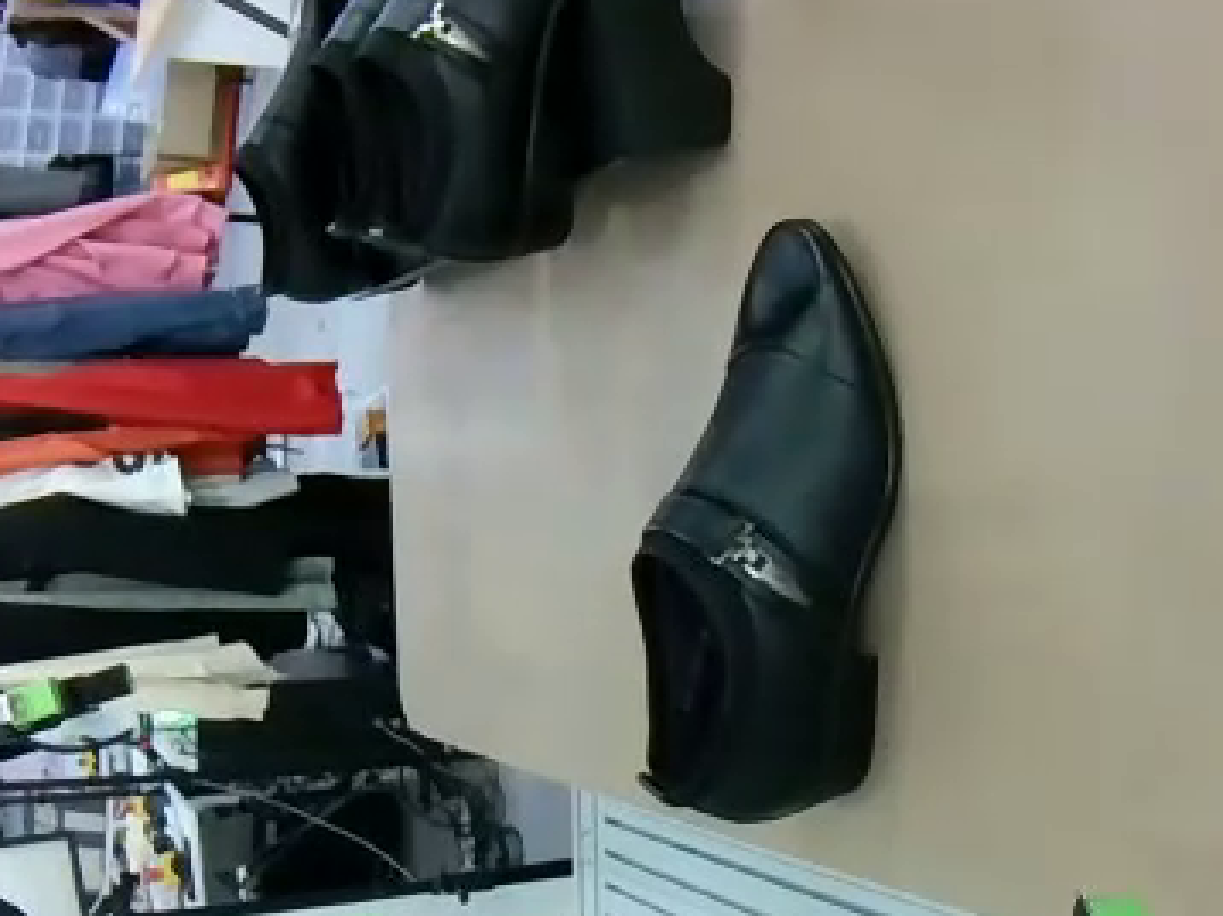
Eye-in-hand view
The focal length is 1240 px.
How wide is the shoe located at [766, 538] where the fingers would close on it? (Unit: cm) ~10.1 cm.
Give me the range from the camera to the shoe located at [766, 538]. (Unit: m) ~0.526 m.
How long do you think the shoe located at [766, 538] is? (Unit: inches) ~10.8 in.
